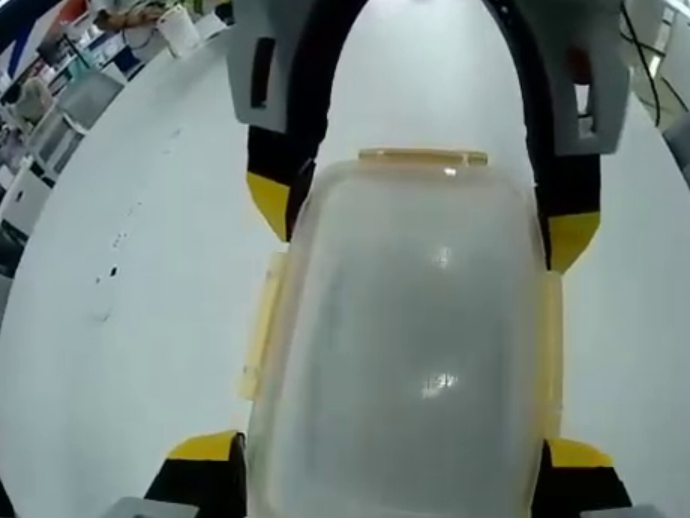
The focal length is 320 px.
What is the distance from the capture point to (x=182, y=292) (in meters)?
0.241

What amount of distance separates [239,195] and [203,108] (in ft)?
0.762

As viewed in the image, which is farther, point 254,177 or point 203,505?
point 254,177

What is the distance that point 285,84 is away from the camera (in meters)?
0.084

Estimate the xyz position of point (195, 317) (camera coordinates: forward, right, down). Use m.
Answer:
(0.225, -0.117, 0.042)

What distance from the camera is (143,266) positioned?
272 millimetres

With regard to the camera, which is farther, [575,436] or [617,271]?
[617,271]

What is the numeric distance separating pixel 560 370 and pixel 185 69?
796mm

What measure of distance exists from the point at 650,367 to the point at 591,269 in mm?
80

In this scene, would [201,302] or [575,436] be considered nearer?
[575,436]

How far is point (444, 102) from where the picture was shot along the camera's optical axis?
26.7cm

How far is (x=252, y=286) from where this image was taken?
22.3cm

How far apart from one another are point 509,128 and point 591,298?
0.162 meters

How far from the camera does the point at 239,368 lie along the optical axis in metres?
0.197

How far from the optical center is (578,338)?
148 millimetres

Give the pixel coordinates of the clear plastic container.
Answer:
(405,371)

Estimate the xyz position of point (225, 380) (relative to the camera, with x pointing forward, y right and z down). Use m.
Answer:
(0.195, -0.084, 0.079)

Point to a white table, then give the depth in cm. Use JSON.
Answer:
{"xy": [128, 311], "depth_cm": 25.3}

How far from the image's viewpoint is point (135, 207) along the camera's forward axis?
326mm
